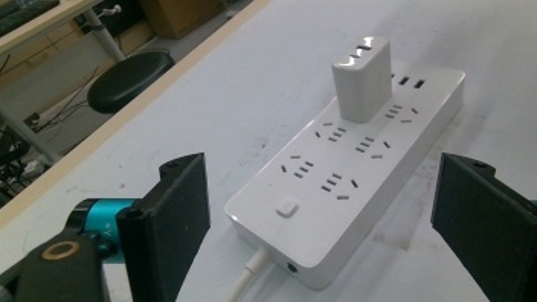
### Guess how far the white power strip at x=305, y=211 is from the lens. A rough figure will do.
approximately 22cm

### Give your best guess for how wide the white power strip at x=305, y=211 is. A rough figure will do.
approximately 9cm

